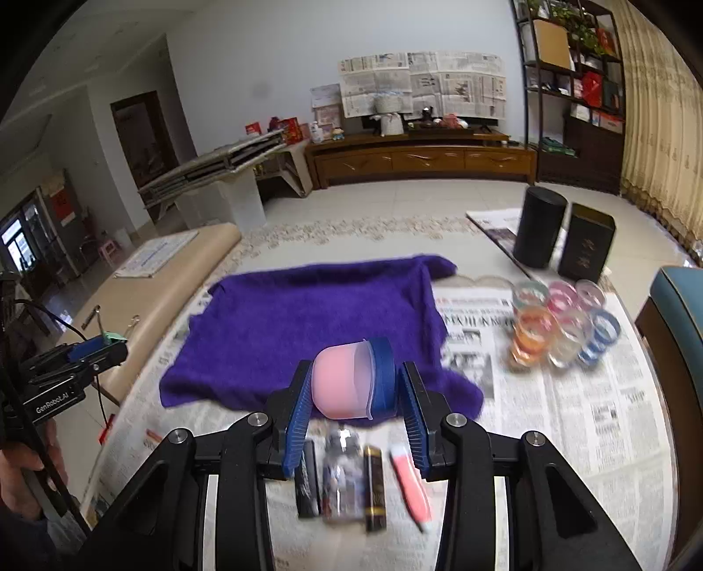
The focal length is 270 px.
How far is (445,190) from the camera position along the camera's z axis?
65.87 inches

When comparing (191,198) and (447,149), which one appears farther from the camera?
(447,149)

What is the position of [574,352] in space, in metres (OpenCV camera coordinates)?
(0.231, 0.055, 0.216)

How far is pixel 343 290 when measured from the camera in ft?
1.266

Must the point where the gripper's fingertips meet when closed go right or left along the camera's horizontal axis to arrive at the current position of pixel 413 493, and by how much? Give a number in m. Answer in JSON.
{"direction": "right", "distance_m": 0.045}

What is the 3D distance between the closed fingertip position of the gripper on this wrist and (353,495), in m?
0.120

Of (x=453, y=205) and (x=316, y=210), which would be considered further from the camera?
(x=316, y=210)

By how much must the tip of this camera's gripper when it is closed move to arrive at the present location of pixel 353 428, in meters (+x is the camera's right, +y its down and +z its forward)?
(-0.004, 0.086, 0.110)

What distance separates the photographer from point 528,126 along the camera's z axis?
1.597 meters

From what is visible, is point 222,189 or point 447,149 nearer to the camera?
point 222,189

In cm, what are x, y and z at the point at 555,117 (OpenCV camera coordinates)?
(172.3, -159.1, 145.9)

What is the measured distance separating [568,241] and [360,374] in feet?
1.264

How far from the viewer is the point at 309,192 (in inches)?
79.10

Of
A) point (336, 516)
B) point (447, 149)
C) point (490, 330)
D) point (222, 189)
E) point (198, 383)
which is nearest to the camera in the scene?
point (336, 516)

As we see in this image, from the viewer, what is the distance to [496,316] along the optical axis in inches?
12.14

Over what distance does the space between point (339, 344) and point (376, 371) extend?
0.215 m

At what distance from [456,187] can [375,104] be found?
865 millimetres

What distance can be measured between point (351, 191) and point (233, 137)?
1487mm

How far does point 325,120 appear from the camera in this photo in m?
1.937

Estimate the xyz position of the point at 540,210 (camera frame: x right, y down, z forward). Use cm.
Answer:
(25.7, -12.6, 30.0)

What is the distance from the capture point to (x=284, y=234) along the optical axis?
582 mm

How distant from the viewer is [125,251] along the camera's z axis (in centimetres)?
238.4

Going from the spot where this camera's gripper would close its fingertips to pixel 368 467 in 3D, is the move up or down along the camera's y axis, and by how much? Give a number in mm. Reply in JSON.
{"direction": "down", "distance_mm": 99}

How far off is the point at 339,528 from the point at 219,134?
3092 mm

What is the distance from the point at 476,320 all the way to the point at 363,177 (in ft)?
6.358

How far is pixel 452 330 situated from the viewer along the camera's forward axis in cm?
30.7

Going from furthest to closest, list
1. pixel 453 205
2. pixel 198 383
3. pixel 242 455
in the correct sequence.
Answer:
pixel 453 205 > pixel 198 383 > pixel 242 455
